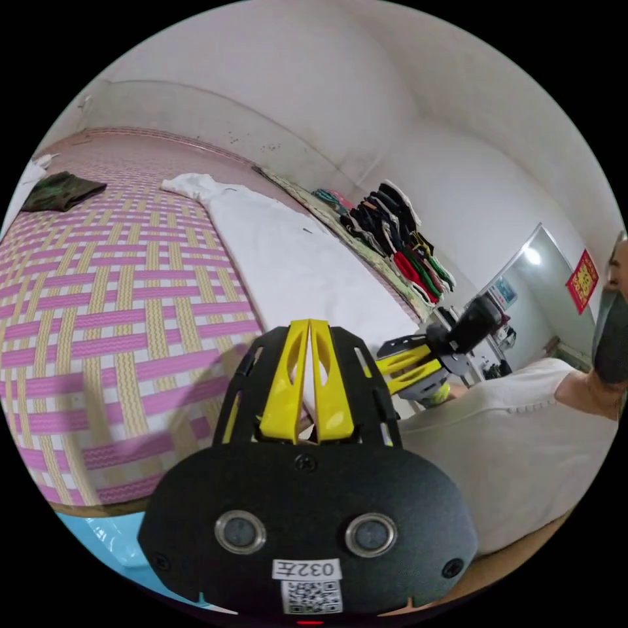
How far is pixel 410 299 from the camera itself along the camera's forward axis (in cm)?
93.6

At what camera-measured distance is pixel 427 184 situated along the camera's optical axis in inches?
72.62

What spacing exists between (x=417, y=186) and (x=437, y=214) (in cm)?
52.6

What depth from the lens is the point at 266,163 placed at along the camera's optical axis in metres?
1.609

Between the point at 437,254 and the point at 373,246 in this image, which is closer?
the point at 373,246

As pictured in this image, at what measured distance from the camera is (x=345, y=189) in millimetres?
2444

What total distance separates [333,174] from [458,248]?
197.0cm

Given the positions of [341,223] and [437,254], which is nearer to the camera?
[341,223]

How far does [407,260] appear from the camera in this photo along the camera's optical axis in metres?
1.046

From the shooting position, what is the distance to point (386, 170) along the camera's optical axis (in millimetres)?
2150

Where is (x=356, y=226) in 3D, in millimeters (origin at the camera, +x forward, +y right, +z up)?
(1143, 274, 645)

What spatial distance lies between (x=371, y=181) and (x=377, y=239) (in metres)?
1.982

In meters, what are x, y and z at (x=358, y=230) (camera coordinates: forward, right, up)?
(1.145, 0.286, 0.611)

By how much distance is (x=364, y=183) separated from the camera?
2408mm

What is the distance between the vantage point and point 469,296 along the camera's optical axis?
181.8cm

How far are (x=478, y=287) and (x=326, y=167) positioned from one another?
2.535m

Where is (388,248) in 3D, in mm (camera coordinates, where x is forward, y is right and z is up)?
(1327, 572, 573)

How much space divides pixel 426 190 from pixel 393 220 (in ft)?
5.403

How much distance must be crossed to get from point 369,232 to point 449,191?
185.7 cm

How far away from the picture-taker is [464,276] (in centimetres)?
182.4
